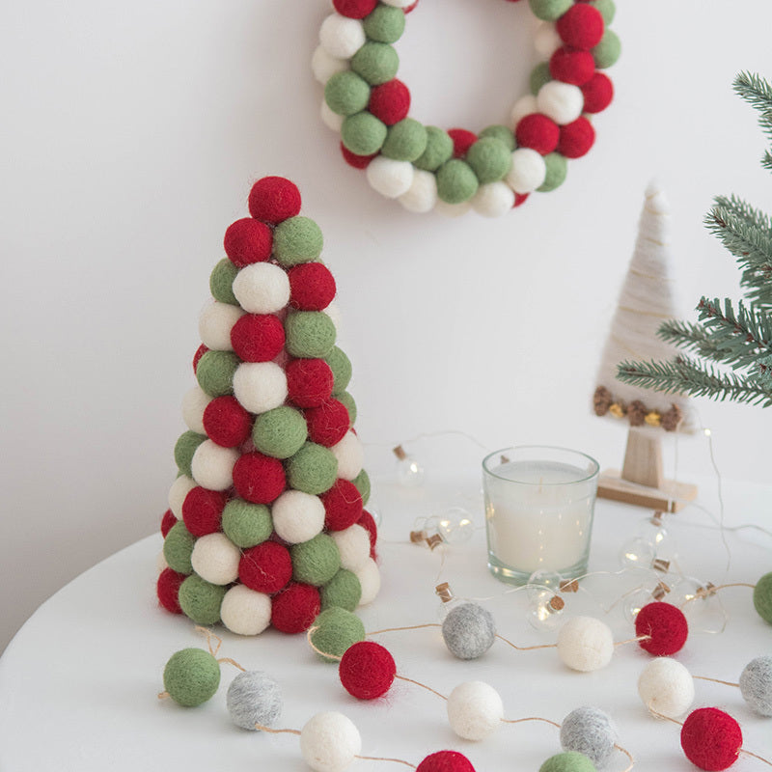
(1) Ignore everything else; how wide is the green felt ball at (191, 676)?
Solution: 0.026 meters
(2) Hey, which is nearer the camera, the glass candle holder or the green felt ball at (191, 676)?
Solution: the green felt ball
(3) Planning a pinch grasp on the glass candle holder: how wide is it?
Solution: 0.055 meters
